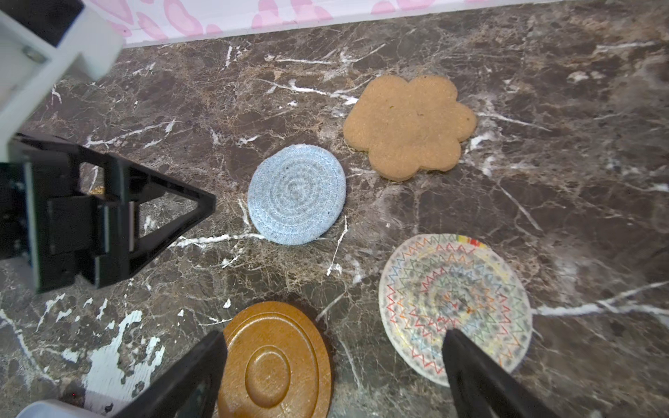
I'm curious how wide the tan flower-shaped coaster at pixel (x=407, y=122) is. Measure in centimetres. 12.0 cm
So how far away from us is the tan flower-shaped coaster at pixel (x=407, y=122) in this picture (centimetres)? 23.8 cm
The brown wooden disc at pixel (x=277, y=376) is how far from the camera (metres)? 0.195 m
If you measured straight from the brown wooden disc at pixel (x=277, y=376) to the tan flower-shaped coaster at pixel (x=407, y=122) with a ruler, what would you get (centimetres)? 24.8 cm
